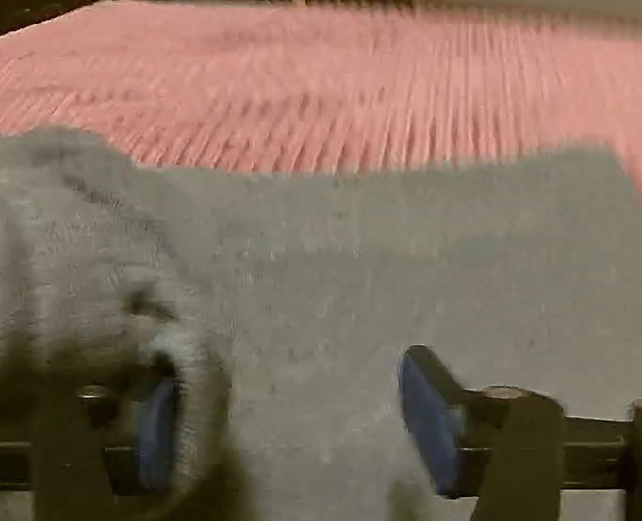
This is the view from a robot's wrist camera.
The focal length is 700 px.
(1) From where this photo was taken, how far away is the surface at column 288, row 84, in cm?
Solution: 48.8 cm
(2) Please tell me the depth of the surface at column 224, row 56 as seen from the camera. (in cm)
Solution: 54.8 cm
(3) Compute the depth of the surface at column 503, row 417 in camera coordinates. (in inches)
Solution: 3.8 in
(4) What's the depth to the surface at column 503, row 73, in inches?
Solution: 18.5 in
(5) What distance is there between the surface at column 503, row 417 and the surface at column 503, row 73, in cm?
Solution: 41.4 cm
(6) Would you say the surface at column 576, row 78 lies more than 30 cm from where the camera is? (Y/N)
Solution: Y
